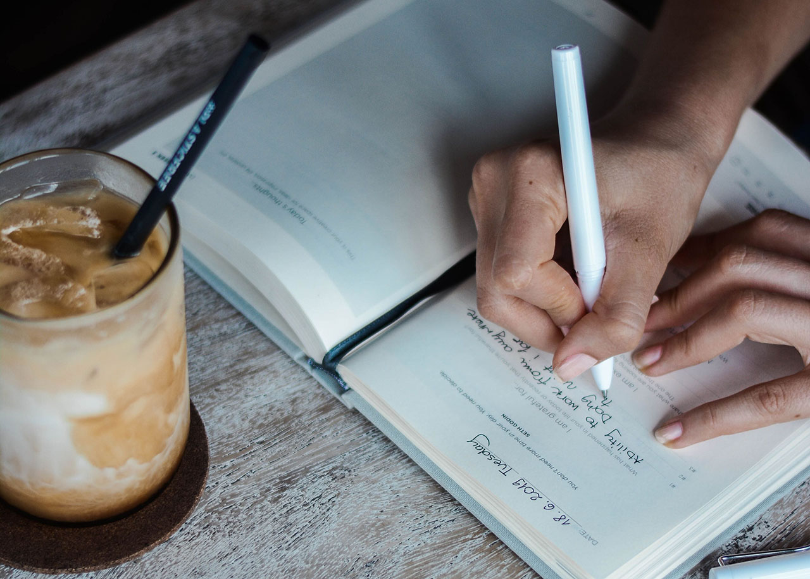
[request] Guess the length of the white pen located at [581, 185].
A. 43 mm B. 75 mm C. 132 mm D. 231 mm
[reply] C
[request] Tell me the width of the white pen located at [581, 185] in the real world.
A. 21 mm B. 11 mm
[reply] B
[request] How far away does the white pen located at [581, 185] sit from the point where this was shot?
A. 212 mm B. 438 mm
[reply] B
